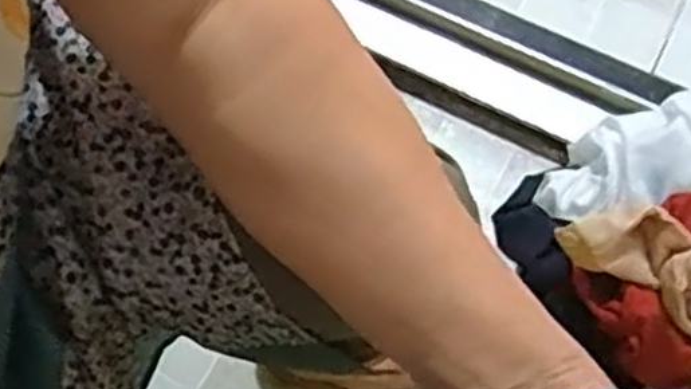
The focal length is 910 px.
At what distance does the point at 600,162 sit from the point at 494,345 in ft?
1.460

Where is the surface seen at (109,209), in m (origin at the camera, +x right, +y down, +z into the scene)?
(-0.110, 0.007, 0.421)

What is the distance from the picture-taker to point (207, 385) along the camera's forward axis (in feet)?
2.713

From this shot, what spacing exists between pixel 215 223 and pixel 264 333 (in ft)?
0.206

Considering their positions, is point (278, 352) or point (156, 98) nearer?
point (156, 98)

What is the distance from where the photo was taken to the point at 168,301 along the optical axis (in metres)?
0.440

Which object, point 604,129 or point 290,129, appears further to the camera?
point 604,129

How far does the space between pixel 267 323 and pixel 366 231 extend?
110 mm

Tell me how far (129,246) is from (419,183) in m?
0.154

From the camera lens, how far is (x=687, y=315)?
66.5cm

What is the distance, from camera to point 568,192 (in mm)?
735

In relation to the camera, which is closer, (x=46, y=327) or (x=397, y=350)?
(x=397, y=350)

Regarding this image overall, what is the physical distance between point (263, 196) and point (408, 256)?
6.1cm

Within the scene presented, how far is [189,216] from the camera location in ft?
1.365

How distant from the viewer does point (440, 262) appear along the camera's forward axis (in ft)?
1.121

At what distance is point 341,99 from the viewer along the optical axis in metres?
0.343

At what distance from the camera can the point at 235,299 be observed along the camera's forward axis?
423 mm

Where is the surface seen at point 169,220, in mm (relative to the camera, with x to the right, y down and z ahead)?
(-81, 12, 418)

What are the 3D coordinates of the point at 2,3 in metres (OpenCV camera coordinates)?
(-0.108, -0.060, 0.282)

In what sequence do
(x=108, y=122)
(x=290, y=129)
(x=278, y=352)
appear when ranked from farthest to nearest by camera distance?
(x=278, y=352) → (x=108, y=122) → (x=290, y=129)

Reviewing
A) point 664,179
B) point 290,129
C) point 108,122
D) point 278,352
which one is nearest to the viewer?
point 290,129

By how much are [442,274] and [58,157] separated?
8.01 inches

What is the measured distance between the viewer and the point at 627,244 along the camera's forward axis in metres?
0.662
